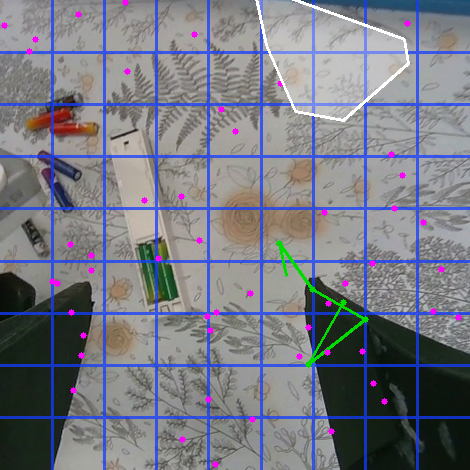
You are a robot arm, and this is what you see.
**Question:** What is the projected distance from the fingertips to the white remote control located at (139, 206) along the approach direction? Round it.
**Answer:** ~13 cm

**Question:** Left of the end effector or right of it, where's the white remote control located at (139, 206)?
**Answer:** left

